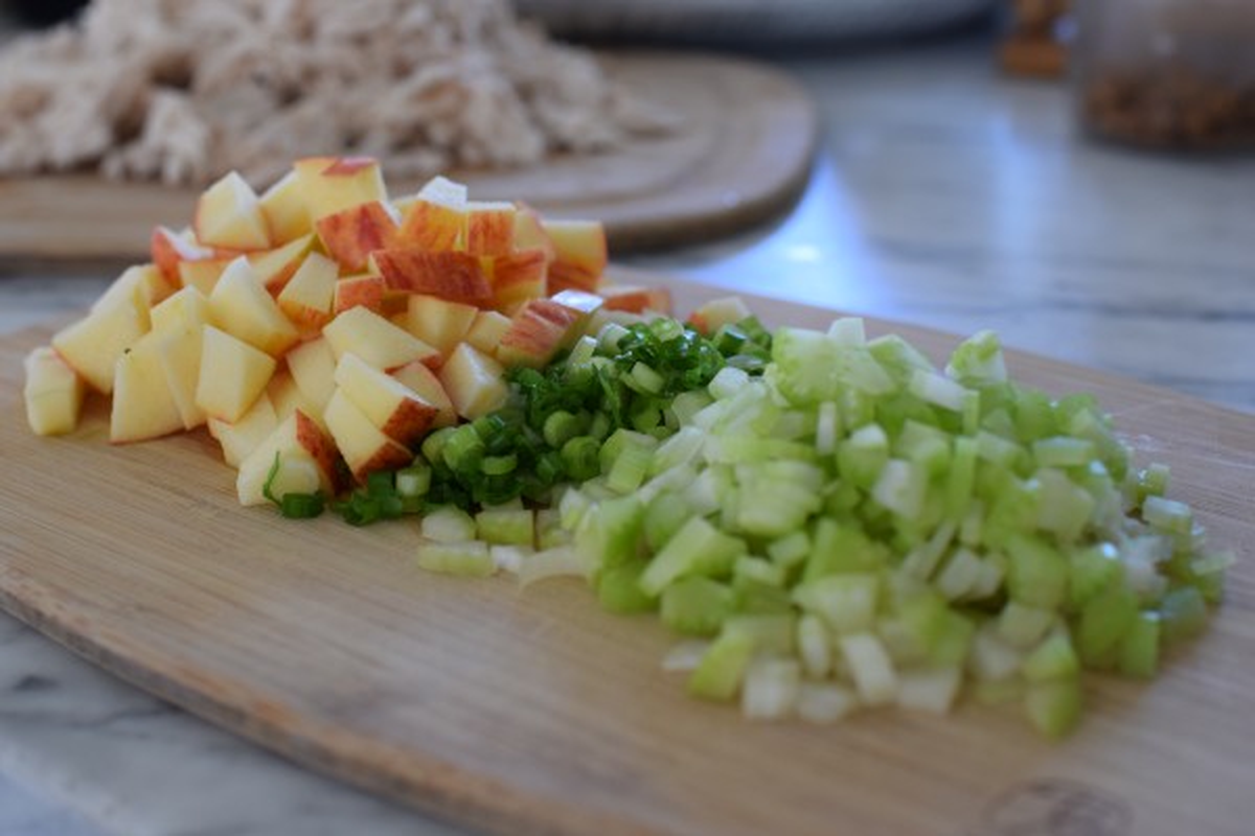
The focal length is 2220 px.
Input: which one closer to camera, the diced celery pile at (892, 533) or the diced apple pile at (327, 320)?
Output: The diced celery pile
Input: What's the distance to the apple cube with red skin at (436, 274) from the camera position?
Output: 20 inches
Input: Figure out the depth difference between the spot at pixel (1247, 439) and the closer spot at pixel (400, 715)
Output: 4 inches
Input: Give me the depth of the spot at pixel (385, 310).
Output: 21 inches
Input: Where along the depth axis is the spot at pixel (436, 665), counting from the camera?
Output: 17 inches
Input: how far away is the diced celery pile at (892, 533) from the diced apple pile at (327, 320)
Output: 6 inches
